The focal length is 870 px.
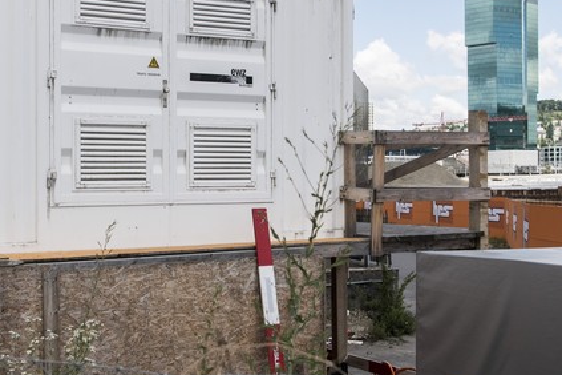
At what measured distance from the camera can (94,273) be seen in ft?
22.9

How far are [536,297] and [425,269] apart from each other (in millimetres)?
1379

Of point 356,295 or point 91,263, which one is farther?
point 356,295

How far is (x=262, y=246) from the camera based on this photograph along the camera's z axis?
7.65 m

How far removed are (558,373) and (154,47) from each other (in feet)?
14.1

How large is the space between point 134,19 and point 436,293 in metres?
3.48

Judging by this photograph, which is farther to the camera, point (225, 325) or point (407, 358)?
point (407, 358)

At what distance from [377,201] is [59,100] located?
9.85 ft

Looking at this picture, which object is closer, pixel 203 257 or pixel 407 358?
pixel 203 257

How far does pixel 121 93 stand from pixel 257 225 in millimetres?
1640

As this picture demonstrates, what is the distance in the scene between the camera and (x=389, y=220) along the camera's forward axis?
32.2 m

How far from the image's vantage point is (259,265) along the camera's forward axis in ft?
25.1

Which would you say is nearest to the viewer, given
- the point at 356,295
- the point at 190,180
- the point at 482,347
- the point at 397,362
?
the point at 482,347

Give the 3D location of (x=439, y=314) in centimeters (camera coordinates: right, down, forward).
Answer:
(127, 102, 702)

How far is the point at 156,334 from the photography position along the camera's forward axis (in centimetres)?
712

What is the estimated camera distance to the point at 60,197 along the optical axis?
7402 mm

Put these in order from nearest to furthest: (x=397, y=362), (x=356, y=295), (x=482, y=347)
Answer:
(x=482, y=347) → (x=397, y=362) → (x=356, y=295)

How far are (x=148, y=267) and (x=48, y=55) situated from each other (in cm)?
196

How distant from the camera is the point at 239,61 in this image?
808 centimetres

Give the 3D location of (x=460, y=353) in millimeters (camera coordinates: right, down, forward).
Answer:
(1382, 1270, 6727)

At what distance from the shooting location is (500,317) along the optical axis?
6.31 m

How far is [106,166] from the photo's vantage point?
754 centimetres

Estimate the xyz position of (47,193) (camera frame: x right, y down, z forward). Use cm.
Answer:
(-193, 4, 736)
